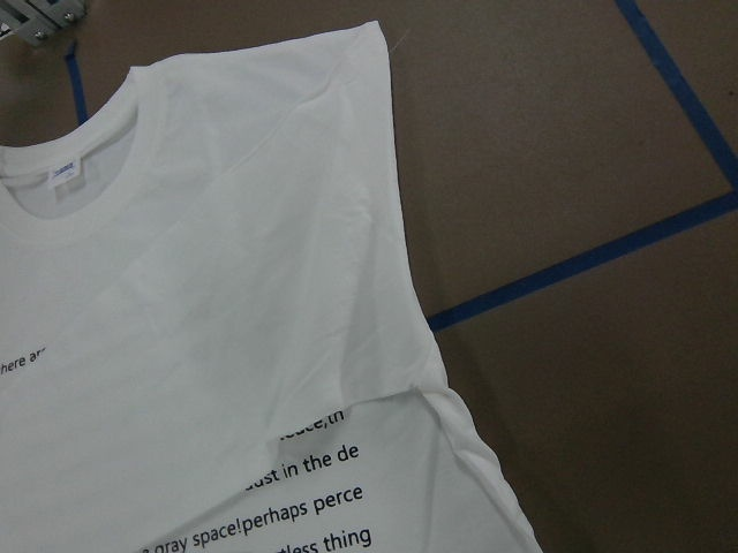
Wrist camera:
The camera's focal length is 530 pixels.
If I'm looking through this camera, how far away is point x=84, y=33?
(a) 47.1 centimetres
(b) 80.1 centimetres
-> (a) 47.1 centimetres
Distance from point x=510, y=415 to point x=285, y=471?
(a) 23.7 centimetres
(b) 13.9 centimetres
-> (b) 13.9 centimetres
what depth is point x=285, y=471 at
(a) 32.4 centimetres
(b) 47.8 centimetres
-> (a) 32.4 centimetres
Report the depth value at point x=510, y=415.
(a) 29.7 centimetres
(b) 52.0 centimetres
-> (a) 29.7 centimetres
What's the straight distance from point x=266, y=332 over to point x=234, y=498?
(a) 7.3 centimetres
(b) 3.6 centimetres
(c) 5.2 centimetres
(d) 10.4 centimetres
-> (d) 10.4 centimetres
